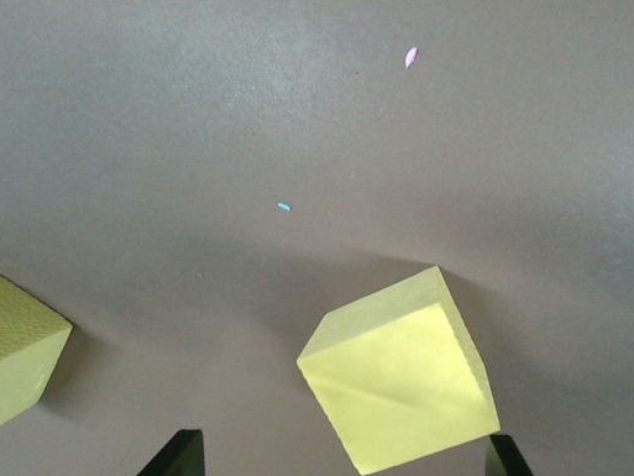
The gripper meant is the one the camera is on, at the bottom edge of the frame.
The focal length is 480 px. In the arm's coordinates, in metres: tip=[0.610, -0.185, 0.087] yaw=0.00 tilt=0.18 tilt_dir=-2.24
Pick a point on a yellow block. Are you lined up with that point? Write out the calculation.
Yellow block: pixel (392, 365)
Going straight down, the gripper lands at: (360, 408)
Gap right in the image ≈ 0.013 m
Gap up in the image ≈ 0.020 m
Image right, in the arm's axes = (cos(yaw), sin(yaw)) = (cos(0.00), sin(0.00)) = (1.000, 0.000)
Image up, in the arm's axes = (-sin(yaw), cos(yaw)) = (0.000, 1.000)
Move = gap right × image right + gap up × image up = 0.013 × (1.000, 0.000) + 0.020 × (0.000, 1.000) = (0.013, 0.020) m
Goal = tip + move = (0.610, -0.185) + (0.013, 0.020) = (0.623, -0.165) m
Distance to move = √(0.013² + 0.020²) = 0.024 m
Lined up (within 0.02 m)? 0.024 ≥ 0.02, so no
